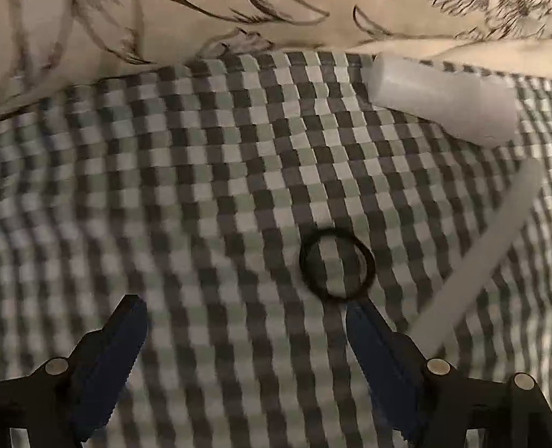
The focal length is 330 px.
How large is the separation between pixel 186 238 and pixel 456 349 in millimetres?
154

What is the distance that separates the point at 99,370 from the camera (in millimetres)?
72

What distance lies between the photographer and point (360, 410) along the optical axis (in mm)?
144

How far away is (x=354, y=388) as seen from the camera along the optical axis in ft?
0.477

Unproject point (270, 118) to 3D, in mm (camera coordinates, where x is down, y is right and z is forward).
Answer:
(-57, -3, 174)

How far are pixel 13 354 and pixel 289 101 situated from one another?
0.221 metres

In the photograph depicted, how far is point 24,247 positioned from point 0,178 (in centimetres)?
5.2

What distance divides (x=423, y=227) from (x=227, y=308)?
4.21 inches

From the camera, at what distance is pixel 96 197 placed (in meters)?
0.156

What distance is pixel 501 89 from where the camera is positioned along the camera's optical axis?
16.0cm

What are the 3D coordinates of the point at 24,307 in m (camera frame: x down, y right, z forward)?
(0.049, -0.139, 0.142)

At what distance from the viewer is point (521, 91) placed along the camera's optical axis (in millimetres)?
188

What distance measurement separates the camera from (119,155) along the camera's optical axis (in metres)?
0.161

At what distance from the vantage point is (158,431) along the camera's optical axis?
134 mm

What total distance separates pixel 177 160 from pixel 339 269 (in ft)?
0.320

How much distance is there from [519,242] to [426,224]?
7.3 cm

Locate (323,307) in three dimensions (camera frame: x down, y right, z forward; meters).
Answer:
(0.040, 0.023, 0.154)

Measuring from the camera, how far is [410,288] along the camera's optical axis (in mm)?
154
